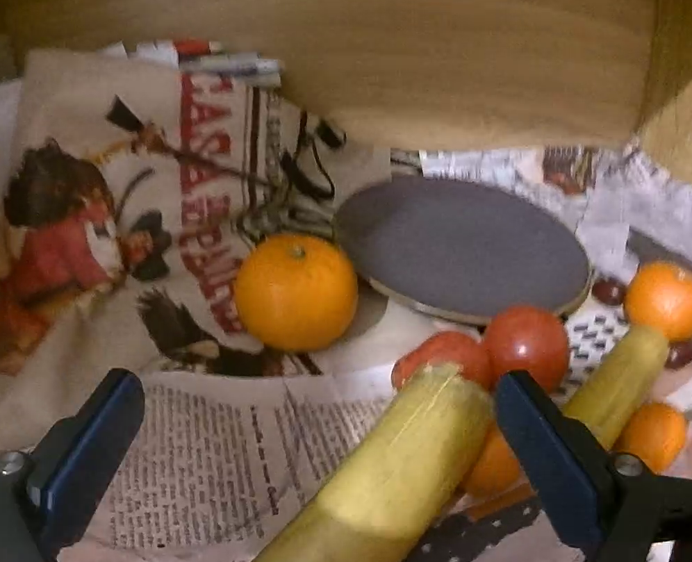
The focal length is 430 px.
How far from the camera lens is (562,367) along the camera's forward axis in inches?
7.50

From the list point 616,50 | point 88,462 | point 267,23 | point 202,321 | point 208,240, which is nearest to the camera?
point 88,462

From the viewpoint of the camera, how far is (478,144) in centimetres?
46.6

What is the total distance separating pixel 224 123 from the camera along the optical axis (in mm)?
280

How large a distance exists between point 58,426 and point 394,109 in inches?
16.89

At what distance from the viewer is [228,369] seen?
21.2 cm

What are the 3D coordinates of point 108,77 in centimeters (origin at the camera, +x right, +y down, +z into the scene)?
(-16.1, -13.7, 23.2)

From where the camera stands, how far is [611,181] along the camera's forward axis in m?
0.500

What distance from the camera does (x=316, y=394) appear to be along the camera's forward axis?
0.678 feet

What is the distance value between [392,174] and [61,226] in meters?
0.320

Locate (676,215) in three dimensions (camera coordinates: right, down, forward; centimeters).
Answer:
(42.8, -7.3, 42.2)

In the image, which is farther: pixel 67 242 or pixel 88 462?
pixel 67 242

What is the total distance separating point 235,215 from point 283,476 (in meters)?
0.213

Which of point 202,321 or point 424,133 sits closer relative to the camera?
point 202,321

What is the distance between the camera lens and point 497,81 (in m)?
0.424

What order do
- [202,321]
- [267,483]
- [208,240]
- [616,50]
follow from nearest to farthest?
1. [267,483]
2. [202,321]
3. [208,240]
4. [616,50]

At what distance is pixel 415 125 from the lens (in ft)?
1.443

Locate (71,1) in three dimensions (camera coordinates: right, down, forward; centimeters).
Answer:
(-26.3, -26.7, 27.9)

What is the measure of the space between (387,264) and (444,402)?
159 mm

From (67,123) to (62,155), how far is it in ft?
0.075

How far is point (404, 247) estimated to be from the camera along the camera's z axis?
1.020ft

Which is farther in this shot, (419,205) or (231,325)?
(419,205)

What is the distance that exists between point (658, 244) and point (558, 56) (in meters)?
0.248
